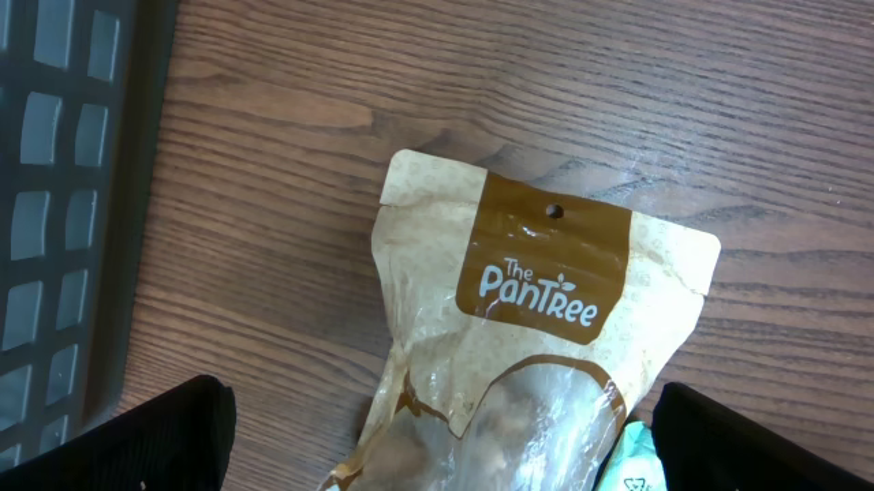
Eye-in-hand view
The brown paper snack pouch lies ahead of the gripper tips, along the gripper axis, by 8.8 centimeters.
Aligning the TCP with the brown paper snack pouch requires a shift to the right.
